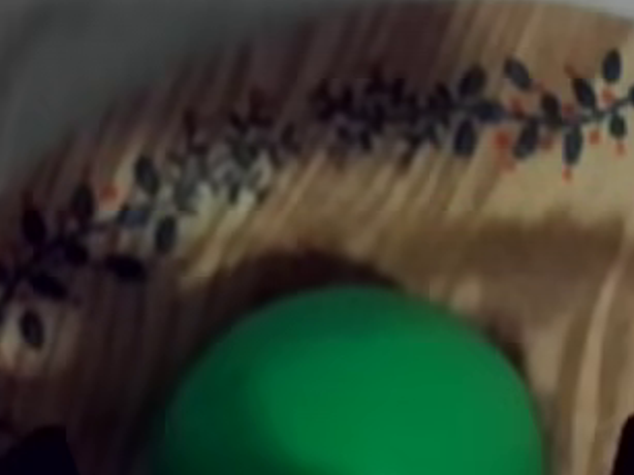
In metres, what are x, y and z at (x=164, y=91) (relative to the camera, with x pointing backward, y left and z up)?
(-0.156, 0.031, 0.029)

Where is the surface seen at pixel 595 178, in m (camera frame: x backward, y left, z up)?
(-0.169, -0.061, 0.013)

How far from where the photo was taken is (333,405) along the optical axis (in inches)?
5.12

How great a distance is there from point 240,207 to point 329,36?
0.129ft

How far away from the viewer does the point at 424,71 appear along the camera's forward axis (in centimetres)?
16.1

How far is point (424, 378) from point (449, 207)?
4.6 centimetres

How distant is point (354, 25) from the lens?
159 millimetres

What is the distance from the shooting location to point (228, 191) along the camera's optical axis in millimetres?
163

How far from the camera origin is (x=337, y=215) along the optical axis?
0.166 meters

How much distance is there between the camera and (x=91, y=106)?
0.567ft

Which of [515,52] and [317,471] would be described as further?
[515,52]

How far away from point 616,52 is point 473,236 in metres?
0.053

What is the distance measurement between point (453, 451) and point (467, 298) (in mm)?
50

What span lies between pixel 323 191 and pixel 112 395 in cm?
6.2

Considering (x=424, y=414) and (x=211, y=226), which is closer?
(x=424, y=414)

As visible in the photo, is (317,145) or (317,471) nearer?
(317,471)

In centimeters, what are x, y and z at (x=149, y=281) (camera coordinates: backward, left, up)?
(-16.4, 3.5, -0.9)

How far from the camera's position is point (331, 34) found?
0.158 meters

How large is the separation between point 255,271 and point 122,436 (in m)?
0.046

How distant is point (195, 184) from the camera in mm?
161

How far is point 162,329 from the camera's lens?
166mm
